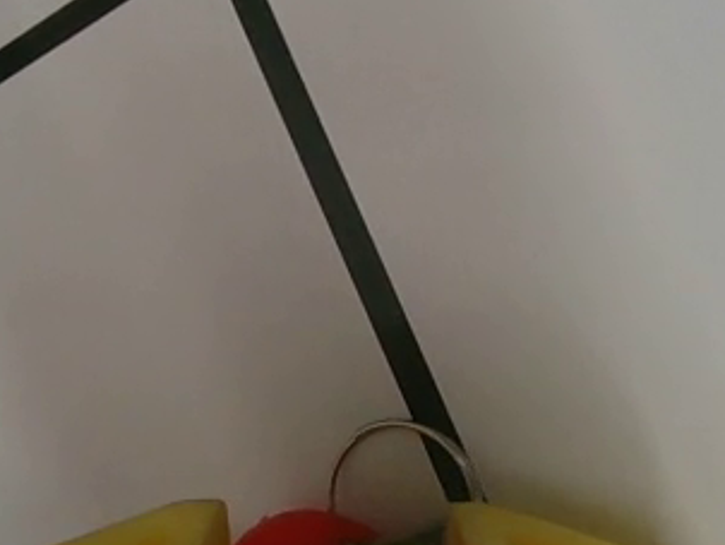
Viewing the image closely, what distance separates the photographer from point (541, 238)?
0.095 m

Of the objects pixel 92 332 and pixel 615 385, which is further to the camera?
pixel 92 332

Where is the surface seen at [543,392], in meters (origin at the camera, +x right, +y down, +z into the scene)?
(0.018, 0.012, 0.097)

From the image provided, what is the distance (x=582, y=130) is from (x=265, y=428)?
48 mm

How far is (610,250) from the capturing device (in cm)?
9.2

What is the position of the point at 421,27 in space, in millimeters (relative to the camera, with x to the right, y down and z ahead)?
(6, -25, 96)

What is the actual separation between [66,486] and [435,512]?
0.049 meters

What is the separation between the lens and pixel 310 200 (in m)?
0.103

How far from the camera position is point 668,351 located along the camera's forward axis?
92 mm

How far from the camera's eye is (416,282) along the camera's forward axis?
10.0cm

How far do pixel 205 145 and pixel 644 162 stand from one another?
4.8 cm

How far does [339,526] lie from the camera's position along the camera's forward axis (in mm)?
106

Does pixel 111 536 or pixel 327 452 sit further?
pixel 327 452

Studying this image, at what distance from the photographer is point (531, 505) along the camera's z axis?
0.099 meters

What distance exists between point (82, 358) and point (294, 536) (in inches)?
1.35

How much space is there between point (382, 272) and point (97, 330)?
0.038 metres

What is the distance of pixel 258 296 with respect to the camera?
107 millimetres

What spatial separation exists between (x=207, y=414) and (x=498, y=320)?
37 millimetres

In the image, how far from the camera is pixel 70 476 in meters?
0.120

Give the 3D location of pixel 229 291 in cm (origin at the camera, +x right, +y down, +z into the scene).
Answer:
(-1.5, 0.2, 10.8)
